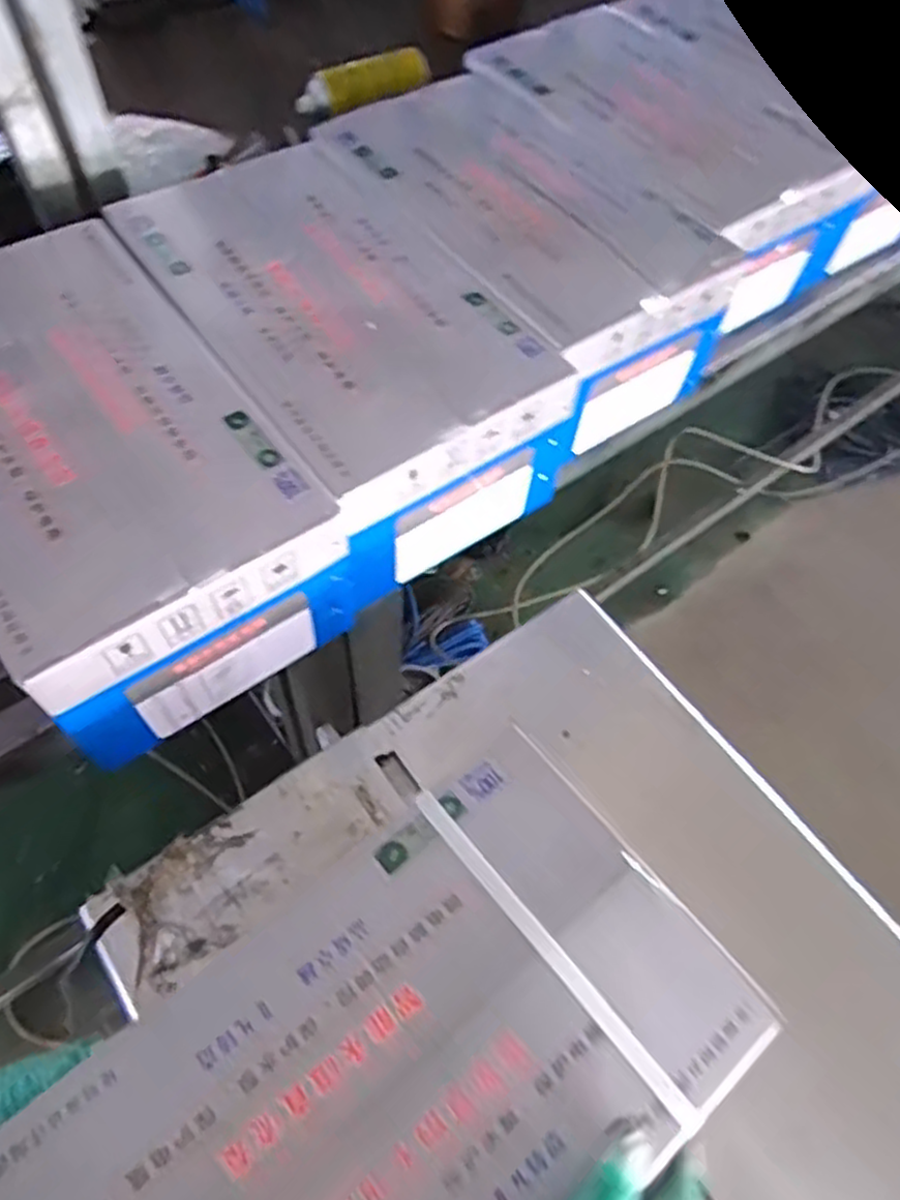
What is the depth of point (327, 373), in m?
0.646
